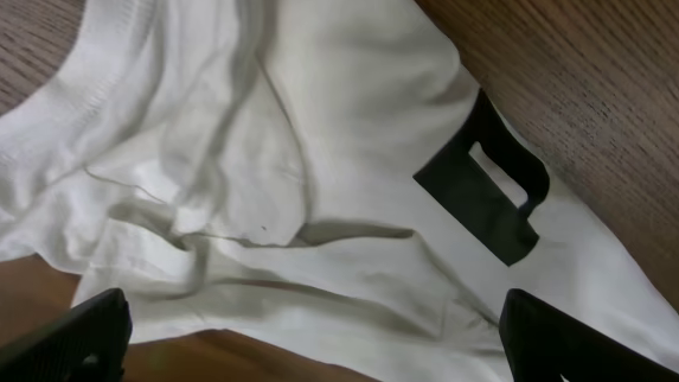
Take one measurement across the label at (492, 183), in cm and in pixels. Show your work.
True span ≈ 4.8 cm
Opposite edges: (458, 220), (525, 149)
Span in the image = sqrt((525 - 458)^2 + (220 - 149)^2) = 98 px
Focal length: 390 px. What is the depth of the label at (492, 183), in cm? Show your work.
Distance from the camera = focal length * true span / span in the image = 390 * 4.8 / 98 = 19.1 cm
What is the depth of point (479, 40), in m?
0.15
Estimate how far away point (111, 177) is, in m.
0.17
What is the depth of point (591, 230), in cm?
21.1
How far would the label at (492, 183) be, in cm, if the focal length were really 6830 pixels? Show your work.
Distance from the camera = focal length * true span / span in the image = 6830 * 4.8 / 98 = 334.5 cm
